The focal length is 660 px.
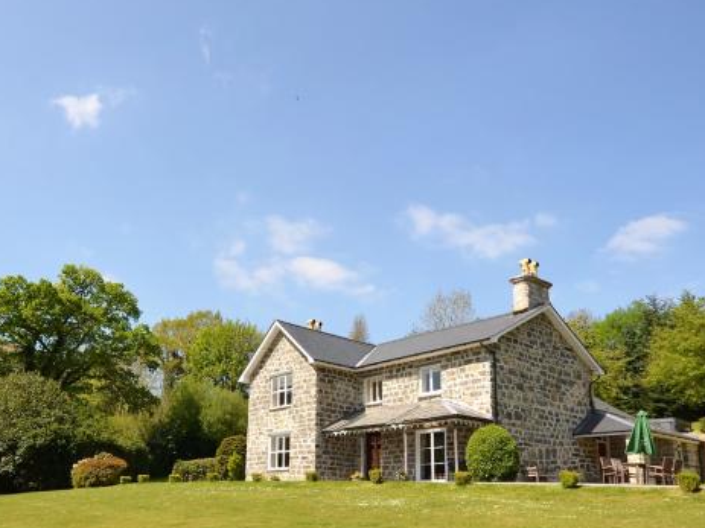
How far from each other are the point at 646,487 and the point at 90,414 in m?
30.7

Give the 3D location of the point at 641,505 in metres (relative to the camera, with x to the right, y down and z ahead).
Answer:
(7.68, 6.56, 17.57)

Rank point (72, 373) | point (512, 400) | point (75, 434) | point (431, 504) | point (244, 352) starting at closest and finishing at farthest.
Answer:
point (431, 504) < point (512, 400) < point (75, 434) < point (72, 373) < point (244, 352)

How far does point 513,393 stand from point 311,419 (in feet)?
31.6

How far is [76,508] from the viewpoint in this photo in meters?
19.2

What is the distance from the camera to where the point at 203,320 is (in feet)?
206

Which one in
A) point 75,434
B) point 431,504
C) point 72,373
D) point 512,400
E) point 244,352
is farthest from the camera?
point 244,352

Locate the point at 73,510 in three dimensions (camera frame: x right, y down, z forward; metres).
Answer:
(-8.62, 7.65, 18.83)

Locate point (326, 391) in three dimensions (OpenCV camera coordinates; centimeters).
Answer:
(-135, 650, 3209)

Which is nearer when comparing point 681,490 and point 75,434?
point 681,490

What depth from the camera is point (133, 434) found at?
39.7m

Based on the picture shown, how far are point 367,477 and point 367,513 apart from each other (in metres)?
13.3

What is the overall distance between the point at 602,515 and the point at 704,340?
31403mm

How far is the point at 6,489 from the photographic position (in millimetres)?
31713

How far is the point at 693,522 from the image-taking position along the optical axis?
1492 centimetres

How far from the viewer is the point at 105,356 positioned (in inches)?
1781

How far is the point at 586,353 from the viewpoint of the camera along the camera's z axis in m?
33.8

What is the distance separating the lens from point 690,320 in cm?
4526

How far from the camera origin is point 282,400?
3394 centimetres

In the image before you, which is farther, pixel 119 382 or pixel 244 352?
pixel 244 352

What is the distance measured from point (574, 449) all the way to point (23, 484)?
27.9 metres

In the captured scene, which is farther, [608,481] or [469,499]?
[608,481]

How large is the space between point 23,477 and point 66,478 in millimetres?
2221
